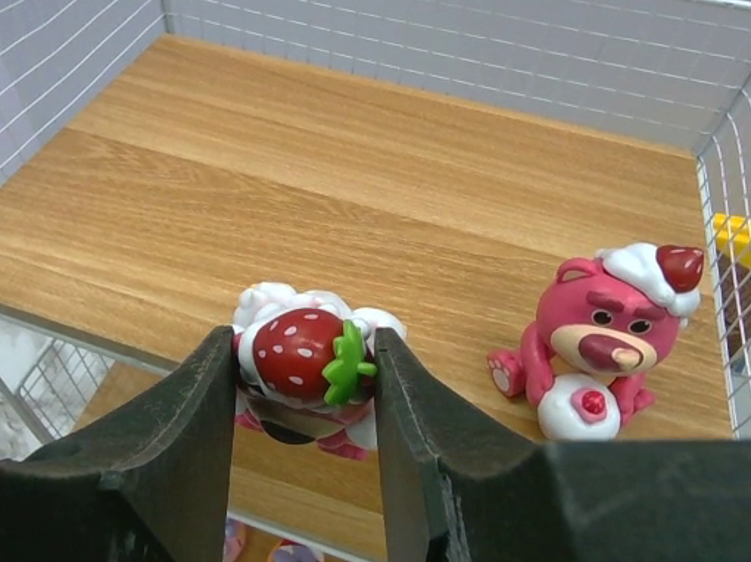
### How much more must the gripper move forward for its fingers to be level with the strawberry hat (meters)? Digits only.
0.011

### what sideways move puts the gripper in line with the strawberry hat (meters)?
right by 0.092

### Distance between end-effector fingertips and the glossy pink plastic bear toy at pixel <613, 312> (meters)? Digits only.
0.081

